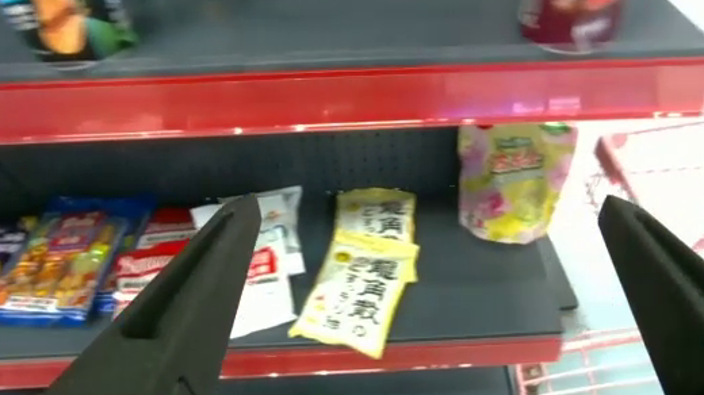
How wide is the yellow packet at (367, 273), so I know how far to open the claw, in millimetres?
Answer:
Around 122 mm.
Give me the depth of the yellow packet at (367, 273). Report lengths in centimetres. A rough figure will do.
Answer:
Around 66 cm.
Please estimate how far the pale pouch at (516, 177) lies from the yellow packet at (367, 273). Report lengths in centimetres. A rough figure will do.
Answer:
Around 26 cm.
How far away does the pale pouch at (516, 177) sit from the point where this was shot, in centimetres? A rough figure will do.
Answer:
Around 66 cm.
